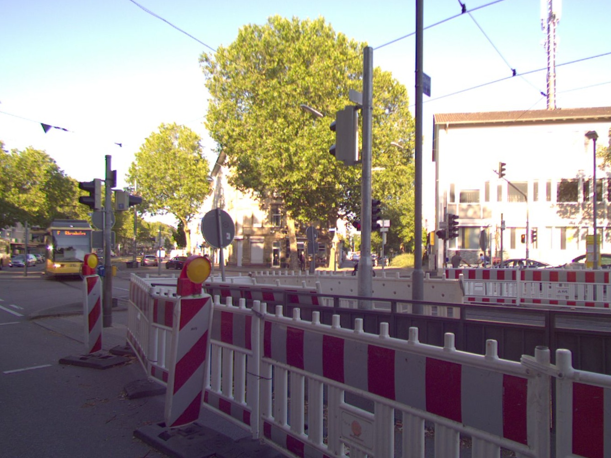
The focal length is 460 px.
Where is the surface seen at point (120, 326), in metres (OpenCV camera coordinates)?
(-3.67, 1.89, 9.40)

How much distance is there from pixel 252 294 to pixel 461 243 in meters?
34.6

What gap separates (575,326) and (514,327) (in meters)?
1.28

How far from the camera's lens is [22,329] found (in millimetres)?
9118

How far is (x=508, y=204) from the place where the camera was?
3628 centimetres

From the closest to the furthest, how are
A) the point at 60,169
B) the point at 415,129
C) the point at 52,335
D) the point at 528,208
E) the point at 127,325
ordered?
the point at 415,129 < the point at 52,335 < the point at 127,325 < the point at 528,208 < the point at 60,169

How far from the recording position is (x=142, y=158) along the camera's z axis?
60.9 meters

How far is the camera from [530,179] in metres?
35.8

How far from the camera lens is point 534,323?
9533 millimetres

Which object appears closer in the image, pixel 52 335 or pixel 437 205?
pixel 52 335

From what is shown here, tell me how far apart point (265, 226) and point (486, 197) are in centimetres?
2463

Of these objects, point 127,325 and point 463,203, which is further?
point 463,203

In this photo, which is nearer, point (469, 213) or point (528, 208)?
point (528, 208)

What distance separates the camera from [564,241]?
3548 cm

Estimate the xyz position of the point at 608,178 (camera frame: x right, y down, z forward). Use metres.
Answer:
(23.69, -3.88, 34.46)

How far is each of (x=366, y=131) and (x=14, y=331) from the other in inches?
311

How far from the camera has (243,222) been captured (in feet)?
178

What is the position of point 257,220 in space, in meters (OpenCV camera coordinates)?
(-5.50, -0.90, 54.23)

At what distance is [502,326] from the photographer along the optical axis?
917 centimetres

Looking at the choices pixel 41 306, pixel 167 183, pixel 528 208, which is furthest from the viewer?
pixel 167 183

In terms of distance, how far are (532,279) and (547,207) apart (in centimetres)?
2788

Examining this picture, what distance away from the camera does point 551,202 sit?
116 feet

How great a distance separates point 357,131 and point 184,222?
64.5 metres
